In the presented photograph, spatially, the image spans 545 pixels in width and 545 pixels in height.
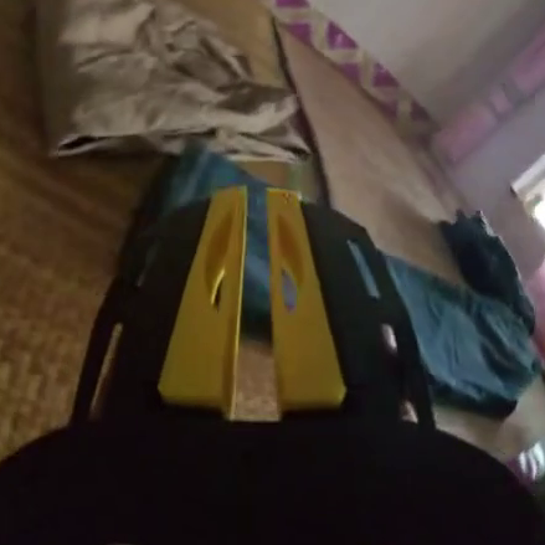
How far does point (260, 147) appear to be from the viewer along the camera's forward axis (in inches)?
23.35

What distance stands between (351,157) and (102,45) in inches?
34.40

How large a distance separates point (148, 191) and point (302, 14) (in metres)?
2.226

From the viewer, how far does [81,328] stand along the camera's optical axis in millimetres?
277

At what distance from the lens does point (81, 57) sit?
33.3 centimetres

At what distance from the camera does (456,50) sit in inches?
84.41

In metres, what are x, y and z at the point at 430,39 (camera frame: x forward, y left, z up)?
(2.077, -1.229, 1.690)

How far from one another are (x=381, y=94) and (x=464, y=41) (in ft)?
2.727

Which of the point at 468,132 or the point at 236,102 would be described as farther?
the point at 468,132

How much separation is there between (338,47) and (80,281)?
8.208 feet

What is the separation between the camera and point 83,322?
0.922ft

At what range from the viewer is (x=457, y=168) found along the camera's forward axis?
2.564 m

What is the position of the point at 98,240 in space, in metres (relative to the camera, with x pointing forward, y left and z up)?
(0.327, 0.175, 0.027)

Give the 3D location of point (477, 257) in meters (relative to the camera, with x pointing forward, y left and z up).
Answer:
(1.179, -0.757, 0.025)

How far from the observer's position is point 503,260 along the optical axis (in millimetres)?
1128

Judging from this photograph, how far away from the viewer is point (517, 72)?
1.989 meters

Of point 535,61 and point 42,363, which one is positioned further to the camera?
point 535,61

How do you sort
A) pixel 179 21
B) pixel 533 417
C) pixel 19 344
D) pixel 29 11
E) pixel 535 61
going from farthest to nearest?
pixel 535 61 > pixel 533 417 > pixel 179 21 > pixel 29 11 > pixel 19 344

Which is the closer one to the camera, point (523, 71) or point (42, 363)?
point (42, 363)

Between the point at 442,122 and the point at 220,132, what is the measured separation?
2888 millimetres

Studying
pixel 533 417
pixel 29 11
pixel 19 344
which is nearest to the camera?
pixel 19 344

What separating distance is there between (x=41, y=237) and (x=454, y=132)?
2924mm

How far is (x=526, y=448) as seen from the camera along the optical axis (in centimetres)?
78.0
